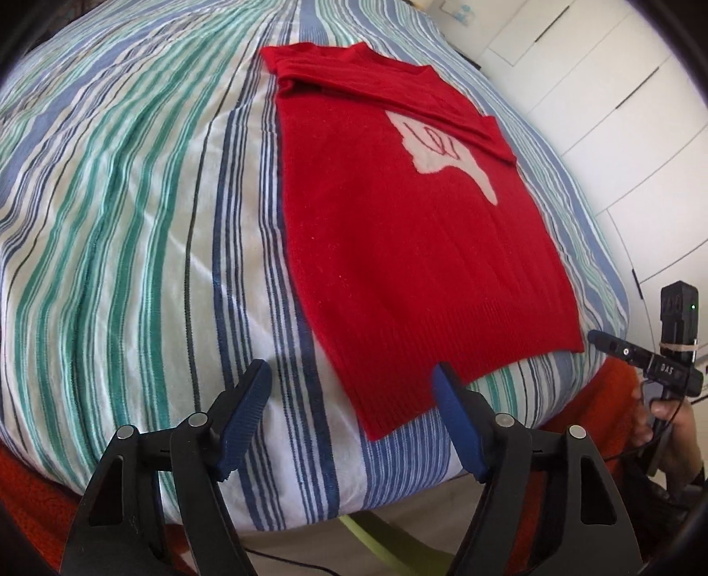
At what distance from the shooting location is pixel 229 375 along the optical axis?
0.104m

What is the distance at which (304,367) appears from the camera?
119 mm

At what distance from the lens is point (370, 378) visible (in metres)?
0.126

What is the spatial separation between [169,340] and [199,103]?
0.638ft

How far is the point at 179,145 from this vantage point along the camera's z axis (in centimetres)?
14.0

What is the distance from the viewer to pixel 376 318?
140 millimetres

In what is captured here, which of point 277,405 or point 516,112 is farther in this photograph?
point 516,112

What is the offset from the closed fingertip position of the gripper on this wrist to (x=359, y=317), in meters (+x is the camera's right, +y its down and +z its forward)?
(0.004, -0.023, 0.006)

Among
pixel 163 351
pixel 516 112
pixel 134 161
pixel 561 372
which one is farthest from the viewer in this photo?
pixel 516 112

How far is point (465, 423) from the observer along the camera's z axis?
76 millimetres

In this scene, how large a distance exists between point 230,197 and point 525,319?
0.768 ft

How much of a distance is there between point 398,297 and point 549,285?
21.3cm

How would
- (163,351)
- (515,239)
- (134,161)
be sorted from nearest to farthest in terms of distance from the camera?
1. (163,351)
2. (134,161)
3. (515,239)

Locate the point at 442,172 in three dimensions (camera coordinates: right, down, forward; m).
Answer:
(0.085, -0.113, 0.227)

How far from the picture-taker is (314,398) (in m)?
0.115

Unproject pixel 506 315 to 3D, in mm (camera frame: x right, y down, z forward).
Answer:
(117, 16, 181)

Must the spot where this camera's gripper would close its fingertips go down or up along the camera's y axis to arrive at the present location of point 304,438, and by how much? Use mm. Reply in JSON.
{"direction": "down", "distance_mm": 28}

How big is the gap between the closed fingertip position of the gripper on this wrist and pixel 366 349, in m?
0.011

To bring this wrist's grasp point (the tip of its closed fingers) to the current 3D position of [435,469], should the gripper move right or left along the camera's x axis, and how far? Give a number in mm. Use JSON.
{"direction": "right", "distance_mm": 47}

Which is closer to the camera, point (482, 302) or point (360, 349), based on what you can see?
point (360, 349)

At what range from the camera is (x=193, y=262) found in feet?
0.390

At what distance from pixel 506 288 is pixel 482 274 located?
0.099ft

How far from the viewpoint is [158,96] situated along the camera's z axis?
0.148 meters

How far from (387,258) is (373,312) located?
1.45 inches

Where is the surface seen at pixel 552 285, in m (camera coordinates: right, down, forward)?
(0.224, -0.010, 0.245)

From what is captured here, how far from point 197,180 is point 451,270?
0.569 feet

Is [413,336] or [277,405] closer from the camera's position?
[277,405]
